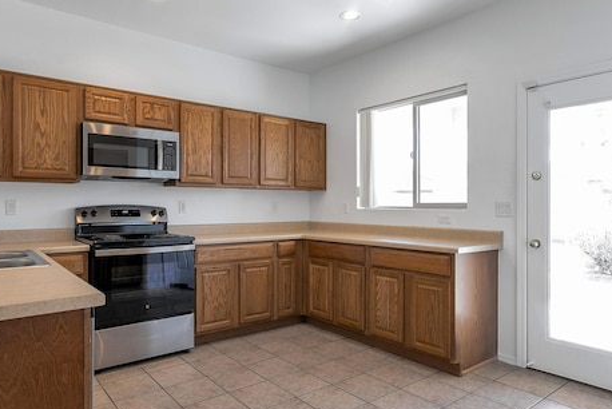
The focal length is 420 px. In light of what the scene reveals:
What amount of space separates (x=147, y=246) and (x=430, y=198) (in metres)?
2.45

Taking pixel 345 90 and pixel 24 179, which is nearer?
pixel 24 179

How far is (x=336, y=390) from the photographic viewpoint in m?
2.65

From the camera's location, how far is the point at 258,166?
4.12 metres

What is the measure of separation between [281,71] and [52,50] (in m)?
2.32

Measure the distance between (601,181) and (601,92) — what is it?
1.81 feet

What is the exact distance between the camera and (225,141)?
386 centimetres

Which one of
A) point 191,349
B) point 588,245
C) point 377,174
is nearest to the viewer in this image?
point 588,245

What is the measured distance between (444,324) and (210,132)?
2498 millimetres

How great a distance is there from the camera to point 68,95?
300cm

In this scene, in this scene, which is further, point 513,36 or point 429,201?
point 429,201

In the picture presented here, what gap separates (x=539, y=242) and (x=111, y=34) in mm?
3754

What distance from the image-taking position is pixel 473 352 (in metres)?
3.06

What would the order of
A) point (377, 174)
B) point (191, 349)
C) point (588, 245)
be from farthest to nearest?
1. point (377, 174)
2. point (191, 349)
3. point (588, 245)

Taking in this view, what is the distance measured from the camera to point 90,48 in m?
3.39

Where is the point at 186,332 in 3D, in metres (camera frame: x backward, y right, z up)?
(-3.25, -0.96, -1.02)

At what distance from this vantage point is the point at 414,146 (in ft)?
12.9

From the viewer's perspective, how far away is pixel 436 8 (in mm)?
3326

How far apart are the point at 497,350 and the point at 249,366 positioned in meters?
1.89

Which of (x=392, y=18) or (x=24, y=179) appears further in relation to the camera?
(x=392, y=18)

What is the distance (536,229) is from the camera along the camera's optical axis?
120 inches

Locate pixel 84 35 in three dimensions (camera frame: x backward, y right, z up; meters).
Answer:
(-3.37, -1.84, 1.40)

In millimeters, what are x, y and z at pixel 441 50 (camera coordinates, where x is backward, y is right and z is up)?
(-3638, 1139, 1306)
